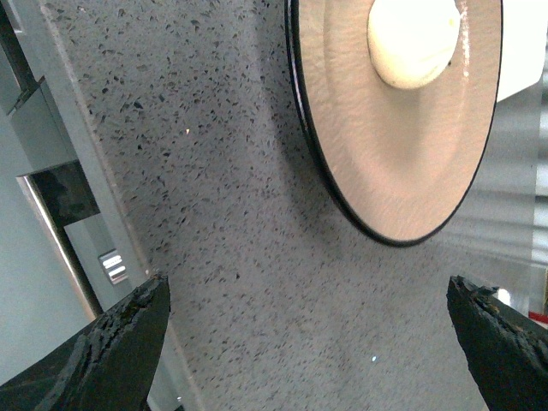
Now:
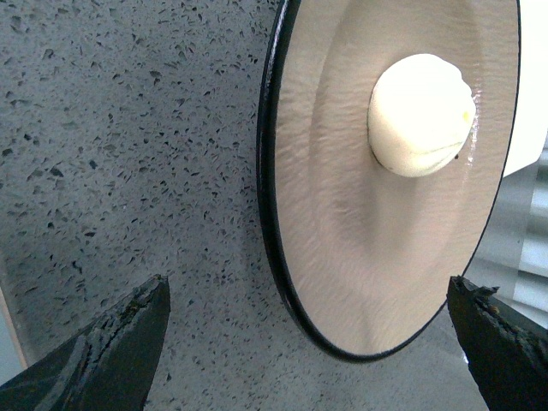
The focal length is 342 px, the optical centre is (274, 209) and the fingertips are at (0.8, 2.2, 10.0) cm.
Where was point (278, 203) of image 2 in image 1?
[309, 99]
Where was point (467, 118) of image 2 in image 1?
[453, 24]
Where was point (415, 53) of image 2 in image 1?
out of view
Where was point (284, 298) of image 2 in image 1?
[322, 184]
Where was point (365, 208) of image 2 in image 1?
[376, 122]
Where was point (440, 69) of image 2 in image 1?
out of view
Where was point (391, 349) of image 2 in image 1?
[417, 239]
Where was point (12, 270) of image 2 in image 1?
[119, 182]
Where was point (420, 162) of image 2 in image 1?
[417, 70]
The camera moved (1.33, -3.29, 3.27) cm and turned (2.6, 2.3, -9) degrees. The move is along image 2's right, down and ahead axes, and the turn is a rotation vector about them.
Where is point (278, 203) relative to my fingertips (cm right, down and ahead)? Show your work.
In image 1: (309, 99)
Lens distortion: small
Corrected for the turn = (309, 99) rotated by (-2.6, -2.3, 9) degrees = (310, 122)
Parallax in y = 122 − 203 = -81 px
Pixels from centre = 122 − 209 = -87 px
Depth = (focal length × move down − pixels from centre × move ahead) ÷ parallax = (342 × (-3.29) − (-87) × 3.27) ÷ (-81) = (-1125.18 − (-284.49)) ÷ (-81) = -840.69 ÷ (-81) = 10.4 cm
Right of the camera = (x − centre x) × depth ÷ focal length = (278 − 274) × 10.4 ÷ 342 = 0.1 cm
Down from the camera = (y − centre y) × depth ÷ focal length = (203 − 209) × 10.4 ÷ 342 = -0.2 cm
Offset = (right, down, depth) − fingertips = (0.1, -0.2, 10.4) − (0.8, 2.2, 10.0) = (-0.7, -2.4, 0.4) cm
If I closed now, would that point be between the fingertips? no
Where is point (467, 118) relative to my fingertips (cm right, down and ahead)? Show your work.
In image 1: (453, 24)
Lens distortion: small
Corrected for the turn = (453, 24) rotated by (-2.6, -2.3, 9) degrees = (457, 75)
Parallax in y = 75 − 118 = -43 px
Pixels from centre = 75 − 209 = -134 px
Depth = (focal length × move down − pixels from centre × move ahead) ÷ parallax = (342 × (-3.29) − (-134) × 3.27) ÷ (-43) = (-1125.18 − (-438.18)) ÷ (-43) = -687 ÷ (-43) = 16.0 cm
Right of the camera = (x − centre x) × depth ÷ focal length = (467 − 274) × 16.0 ÷ 342 = 9.0 cm
Down from the camera = (y − centre y) × depth ÷ focal length = (118 − 209) × 16.0 ÷ 342 = -4.3 cm
Offset = (right, down, depth) − fingertips = (9.0, -4.3, 16.0) − (0.8, 2.2, 10.0) = (8.2, -6.5, 6.0) cm
If I closed now, would that point be between the fingertips? no
